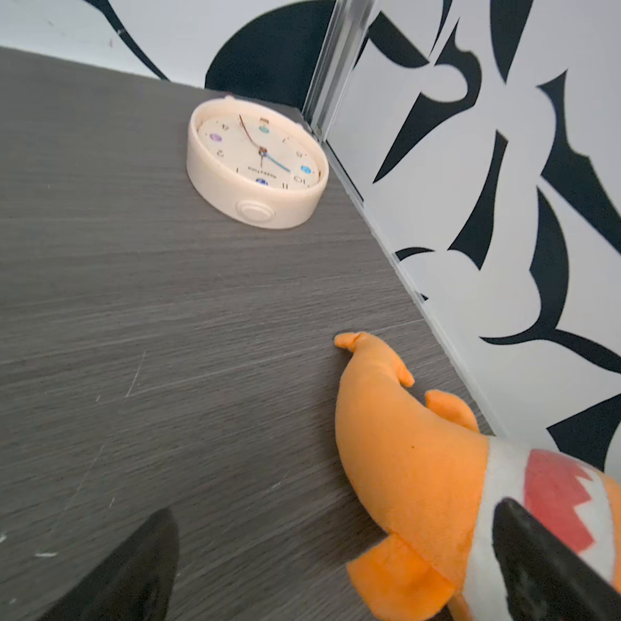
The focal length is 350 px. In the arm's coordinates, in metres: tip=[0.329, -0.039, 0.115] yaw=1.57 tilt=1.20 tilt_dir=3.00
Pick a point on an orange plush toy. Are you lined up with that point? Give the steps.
Orange plush toy: pixel (433, 473)
Where the gripper would land if lowered straight down: (277, 565)
Error right in the image ≈ 0.056 m
Error up in the image ≈ 0.028 m
Image right, in the arm's axes = (cos(yaw), sin(yaw)) = (cos(1.57), sin(1.57)) = (0.001, 1.000)
Image up, in the arm's axes = (-sin(yaw), cos(yaw)) = (-1.000, 0.001)
Move = error right * image right + error up * image up = 0.056 * (0.001, 1.000) + 0.028 * (-1.000, 0.001) = (-0.028, 0.056) m
Target = tip + move = (0.329, -0.039) + (-0.028, 0.056) = (0.301, 0.017) m
Distance to move = sqrt((-0.028)^2 + 0.056^2) = 0.063 m
Lined up (within 0.02 m)? 0.063 >= 0.02, so no
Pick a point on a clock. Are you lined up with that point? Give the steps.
Clock: pixel (256, 163)
Where the gripper would land if lowered straight down: (277, 565)
Error right in the image ≈ -0.060 m
Error up in the image ≈ 0.260 m
Image right, in the arm's axes = (cos(yaw), sin(yaw)) = (cos(1.57), sin(1.57)) = (0.001, 1.000)
Image up, in the arm's axes = (-sin(yaw), cos(yaw)) = (-1.000, 0.001)
Move = error right * image right + error up * image up = -0.060 * (0.001, 1.000) + 0.260 * (-1.000, 0.001) = (-0.260, -0.060) m
Target = tip + move = (0.329, -0.039) + (-0.260, -0.060) = (0.069, -0.099) m
Distance to move = sqrt((-0.260)^2 + (-0.060)^2) = 0.267 m
Lined up (within 0.02 m)? 0.267 >= 0.02, so no
